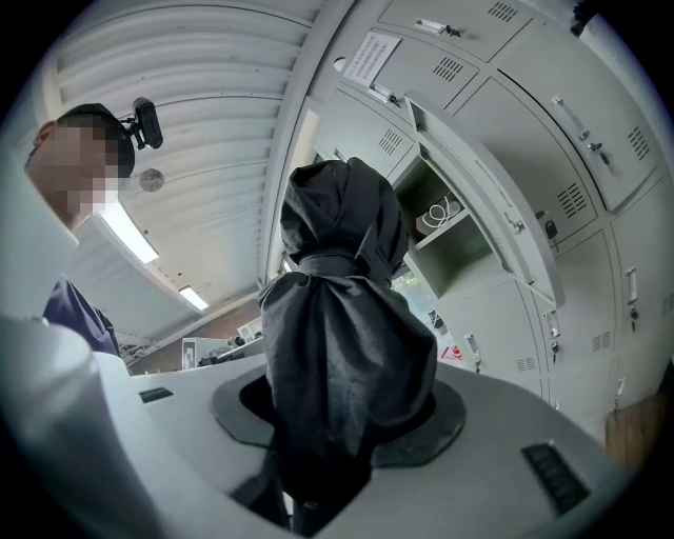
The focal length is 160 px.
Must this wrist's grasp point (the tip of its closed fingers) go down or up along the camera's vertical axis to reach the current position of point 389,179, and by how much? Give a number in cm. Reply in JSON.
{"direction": "up", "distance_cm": 34.8}

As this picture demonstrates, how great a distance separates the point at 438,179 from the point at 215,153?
184.4 centimetres

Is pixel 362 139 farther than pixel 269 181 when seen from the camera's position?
No

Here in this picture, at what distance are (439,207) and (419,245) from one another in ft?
0.496

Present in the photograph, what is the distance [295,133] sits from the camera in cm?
123.3

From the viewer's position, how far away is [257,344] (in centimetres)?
15.2

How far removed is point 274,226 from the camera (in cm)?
230.5

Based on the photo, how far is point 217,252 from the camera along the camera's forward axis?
2.243 meters

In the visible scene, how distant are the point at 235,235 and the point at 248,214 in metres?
0.447

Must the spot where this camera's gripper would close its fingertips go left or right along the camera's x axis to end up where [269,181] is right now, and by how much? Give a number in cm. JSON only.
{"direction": "left", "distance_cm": 82.8}

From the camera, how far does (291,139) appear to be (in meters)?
1.300

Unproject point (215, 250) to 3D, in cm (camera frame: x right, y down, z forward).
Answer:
(-196.5, -30.3, 217.3)

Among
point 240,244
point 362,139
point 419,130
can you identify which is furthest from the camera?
point 240,244

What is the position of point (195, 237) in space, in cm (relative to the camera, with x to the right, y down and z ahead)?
(-194.2, -42.9, 171.7)

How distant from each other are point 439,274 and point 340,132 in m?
0.687

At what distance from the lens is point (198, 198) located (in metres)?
1.351

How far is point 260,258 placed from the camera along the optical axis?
314.4cm

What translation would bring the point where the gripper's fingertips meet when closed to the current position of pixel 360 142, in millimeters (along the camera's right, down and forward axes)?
(87, -500, 367)

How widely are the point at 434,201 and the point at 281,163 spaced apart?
1.598 meters

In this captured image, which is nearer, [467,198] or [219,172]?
[467,198]

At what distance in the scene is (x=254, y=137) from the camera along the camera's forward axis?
1211mm

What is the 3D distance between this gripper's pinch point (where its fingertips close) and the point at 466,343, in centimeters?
66.1

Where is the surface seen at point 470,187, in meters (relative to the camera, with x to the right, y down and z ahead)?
(0.262, -0.161, 0.242)

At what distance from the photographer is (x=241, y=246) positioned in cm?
257.0

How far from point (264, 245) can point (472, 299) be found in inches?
112.85

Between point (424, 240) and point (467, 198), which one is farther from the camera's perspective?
point (424, 240)

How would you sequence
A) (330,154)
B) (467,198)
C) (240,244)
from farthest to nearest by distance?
(240,244) > (330,154) > (467,198)
